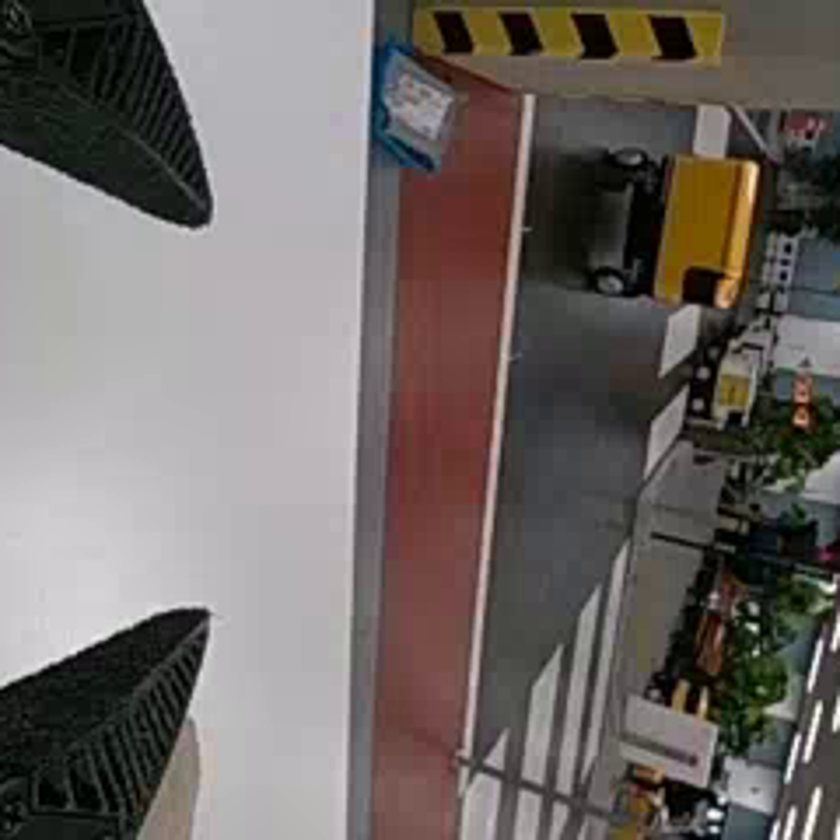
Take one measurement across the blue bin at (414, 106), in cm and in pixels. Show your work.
Physical size ~ 24.4 cm
Edge pixels: (410, 164), (419, 63)
Size in the image = sqrt((419 - 410)**2 + (164 - 63)**2) = 101 px
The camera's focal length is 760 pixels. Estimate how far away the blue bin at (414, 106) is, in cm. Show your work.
Distance from the camera = focal length * physical size / size in the image = 760 * 24.4 / 101 = 183.6 cm
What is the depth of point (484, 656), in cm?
368.7
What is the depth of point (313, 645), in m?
0.556
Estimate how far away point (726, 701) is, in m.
10.390
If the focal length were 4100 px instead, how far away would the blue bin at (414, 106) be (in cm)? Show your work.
Distance from the camera = focal length * physical size / size in the image = 4100 * 24.4 / 101 = 990.5 cm
